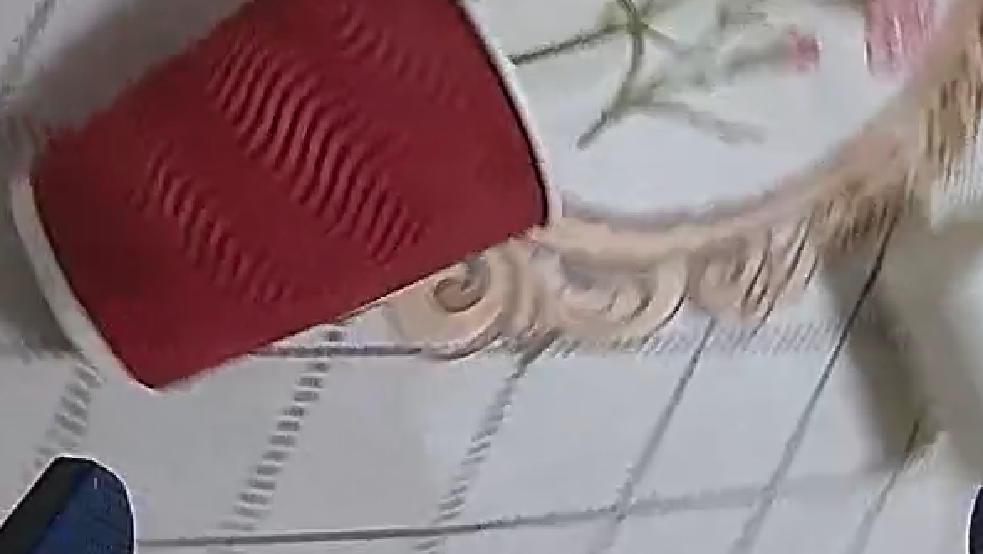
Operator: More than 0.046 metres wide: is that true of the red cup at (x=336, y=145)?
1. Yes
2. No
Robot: 1
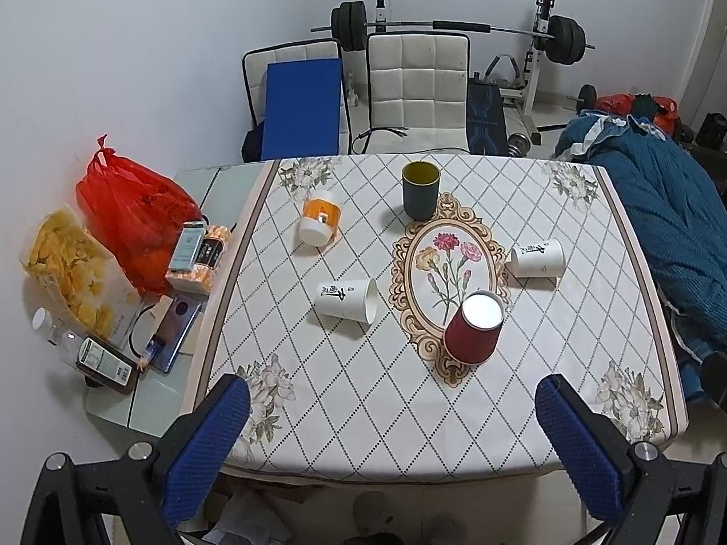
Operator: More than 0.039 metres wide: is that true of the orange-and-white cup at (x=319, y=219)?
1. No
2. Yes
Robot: 2
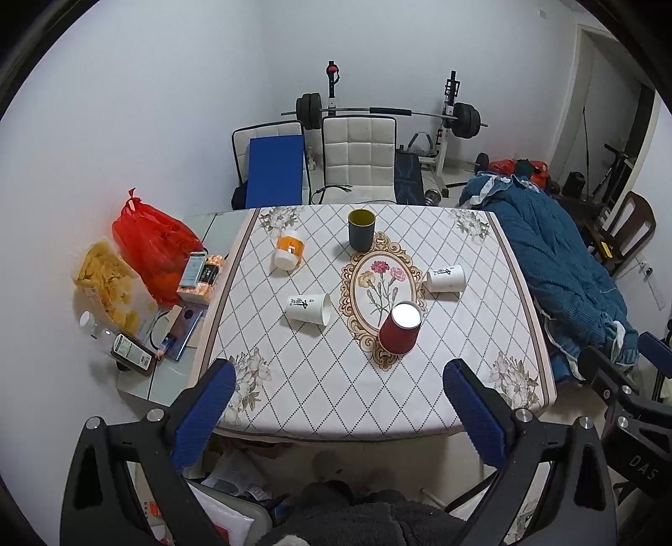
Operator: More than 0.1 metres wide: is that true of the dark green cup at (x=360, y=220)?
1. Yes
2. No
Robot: 2
